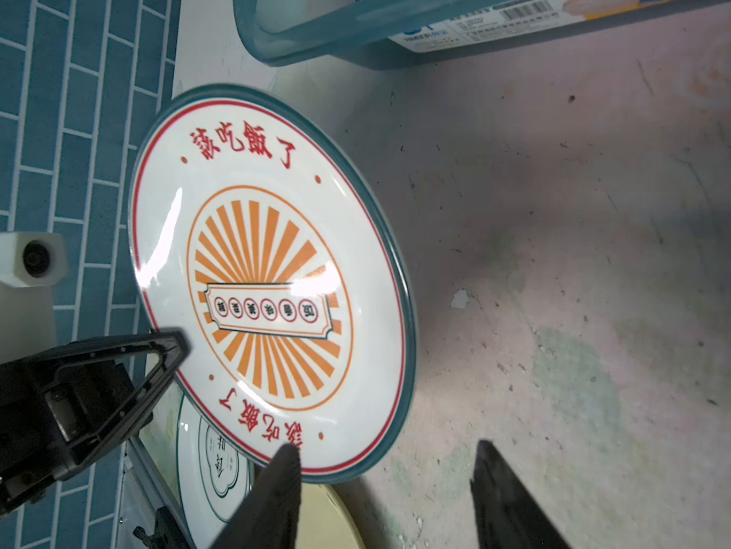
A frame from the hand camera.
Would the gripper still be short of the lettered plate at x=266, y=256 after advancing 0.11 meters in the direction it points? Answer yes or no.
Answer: no
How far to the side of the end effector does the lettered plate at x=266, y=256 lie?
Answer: 5.1 centimeters to the left
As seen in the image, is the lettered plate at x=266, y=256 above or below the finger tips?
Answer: above
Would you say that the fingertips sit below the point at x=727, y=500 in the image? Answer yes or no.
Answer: no
